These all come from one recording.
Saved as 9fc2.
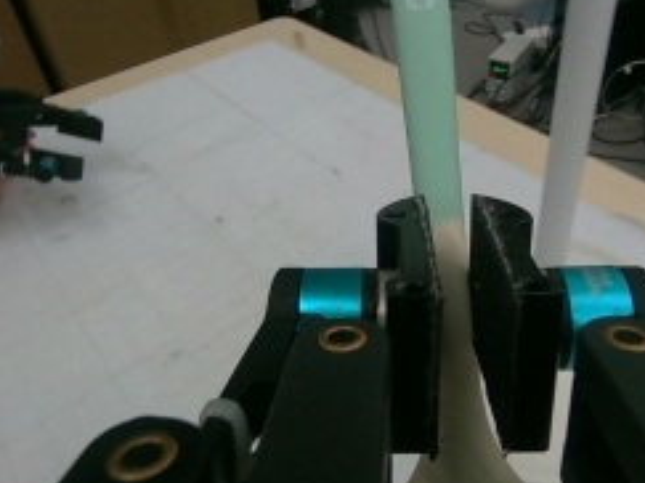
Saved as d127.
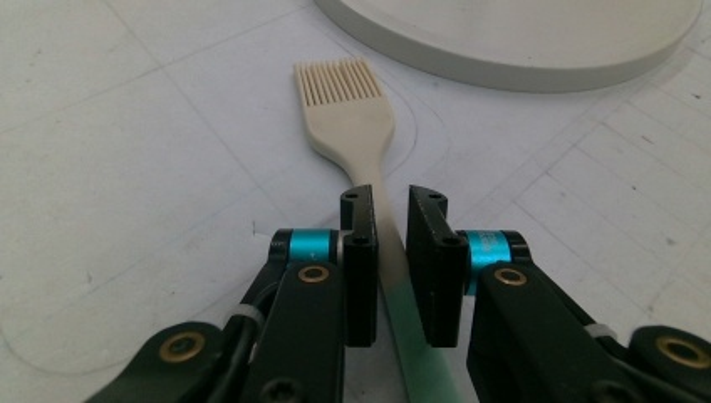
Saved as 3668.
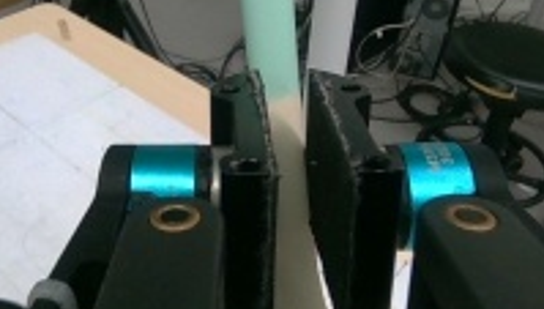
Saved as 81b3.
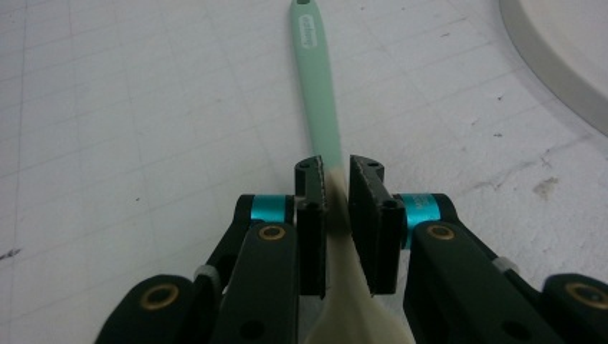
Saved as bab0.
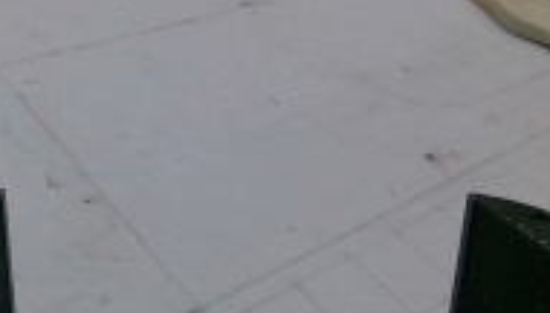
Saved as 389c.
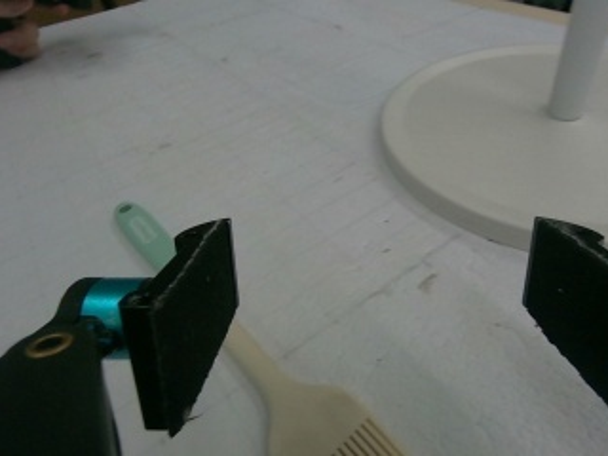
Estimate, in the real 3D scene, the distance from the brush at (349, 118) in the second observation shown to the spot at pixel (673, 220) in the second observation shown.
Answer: About 11.6 centimetres, straight-line.
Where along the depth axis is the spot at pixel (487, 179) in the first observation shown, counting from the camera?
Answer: It's 52.1 centimetres away.
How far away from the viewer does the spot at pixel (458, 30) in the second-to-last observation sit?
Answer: Its depth is about 30.9 centimetres.
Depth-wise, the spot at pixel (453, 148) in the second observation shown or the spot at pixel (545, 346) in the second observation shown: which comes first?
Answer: Closer: the spot at pixel (545, 346) in the second observation shown
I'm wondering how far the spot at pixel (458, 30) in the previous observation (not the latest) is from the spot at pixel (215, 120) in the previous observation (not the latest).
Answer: roughly 14.5 centimetres
